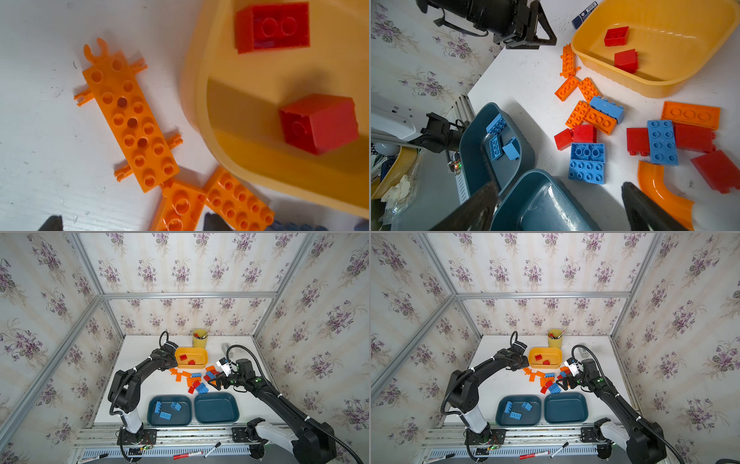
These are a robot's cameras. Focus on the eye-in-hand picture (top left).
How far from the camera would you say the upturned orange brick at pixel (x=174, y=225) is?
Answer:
19.8 cm.
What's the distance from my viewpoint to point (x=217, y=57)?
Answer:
19.4 cm.
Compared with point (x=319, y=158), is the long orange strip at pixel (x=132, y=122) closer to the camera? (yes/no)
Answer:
Yes.
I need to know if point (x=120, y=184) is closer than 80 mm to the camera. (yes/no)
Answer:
No.
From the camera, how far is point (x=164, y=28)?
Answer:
17.9 cm.
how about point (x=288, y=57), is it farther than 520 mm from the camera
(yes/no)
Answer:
No.
